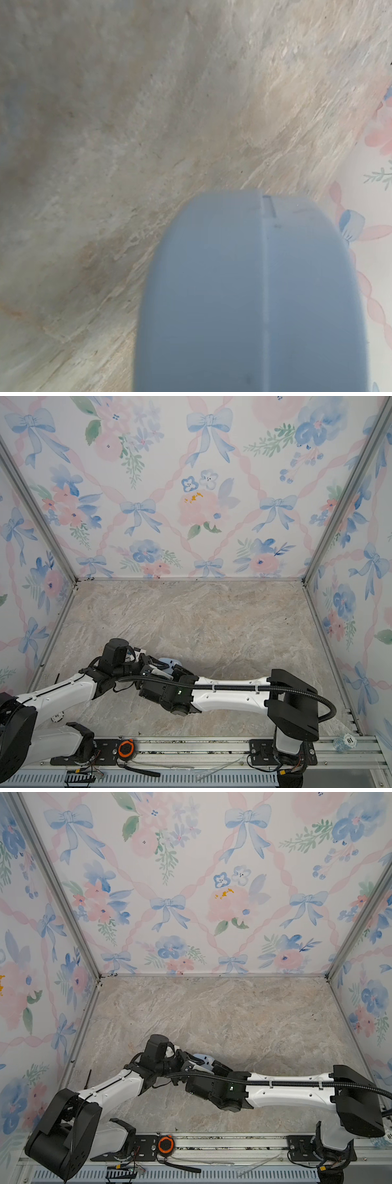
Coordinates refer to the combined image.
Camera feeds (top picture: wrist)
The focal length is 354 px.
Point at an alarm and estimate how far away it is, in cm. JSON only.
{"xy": [252, 338], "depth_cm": 5.6}
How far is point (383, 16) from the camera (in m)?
0.368
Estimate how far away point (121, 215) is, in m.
0.157
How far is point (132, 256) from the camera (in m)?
0.184
